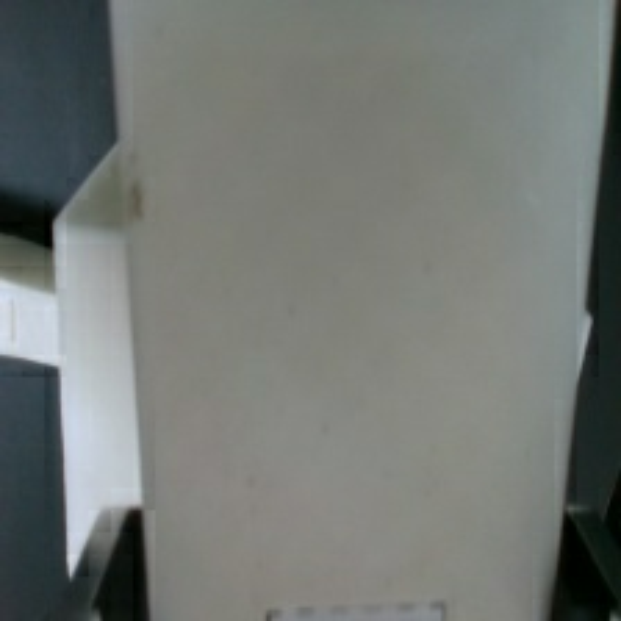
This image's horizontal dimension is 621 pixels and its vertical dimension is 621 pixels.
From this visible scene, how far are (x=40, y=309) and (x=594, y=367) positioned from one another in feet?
1.003

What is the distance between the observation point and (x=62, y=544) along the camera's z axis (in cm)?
25.5

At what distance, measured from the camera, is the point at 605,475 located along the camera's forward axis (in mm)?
293

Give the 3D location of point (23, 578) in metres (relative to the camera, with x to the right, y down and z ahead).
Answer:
(-0.171, 0.090, 0.256)

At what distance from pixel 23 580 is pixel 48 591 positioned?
0.014 m

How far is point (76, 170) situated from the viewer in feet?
0.705

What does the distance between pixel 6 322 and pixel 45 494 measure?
0.253ft

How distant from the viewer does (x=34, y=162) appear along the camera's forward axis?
0.696ft

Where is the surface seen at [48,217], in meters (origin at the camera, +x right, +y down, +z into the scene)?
(-0.132, -0.025, 0.218)

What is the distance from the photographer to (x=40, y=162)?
213 mm

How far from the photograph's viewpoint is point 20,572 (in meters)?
0.255

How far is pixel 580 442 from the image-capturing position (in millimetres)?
285

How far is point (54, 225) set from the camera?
8.63 inches

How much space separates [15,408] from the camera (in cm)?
23.3

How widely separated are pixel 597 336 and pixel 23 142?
32.1cm

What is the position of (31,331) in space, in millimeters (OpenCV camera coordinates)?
(-126, 6, 196)

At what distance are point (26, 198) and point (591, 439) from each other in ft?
1.109
